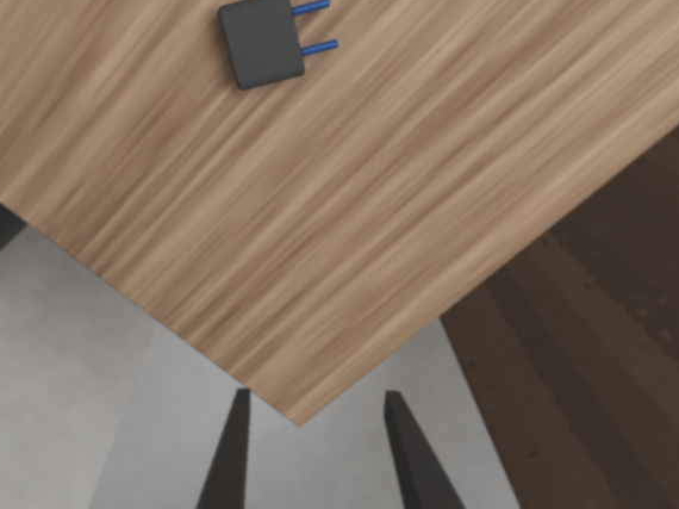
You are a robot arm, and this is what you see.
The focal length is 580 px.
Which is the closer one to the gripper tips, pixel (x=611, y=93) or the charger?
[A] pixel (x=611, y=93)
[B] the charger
[B] the charger
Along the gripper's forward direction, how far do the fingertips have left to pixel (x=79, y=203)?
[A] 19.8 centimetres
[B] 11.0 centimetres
[A] 19.8 centimetres
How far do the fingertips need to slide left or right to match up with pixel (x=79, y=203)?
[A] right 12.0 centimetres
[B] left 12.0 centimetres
[B] left 12.0 centimetres
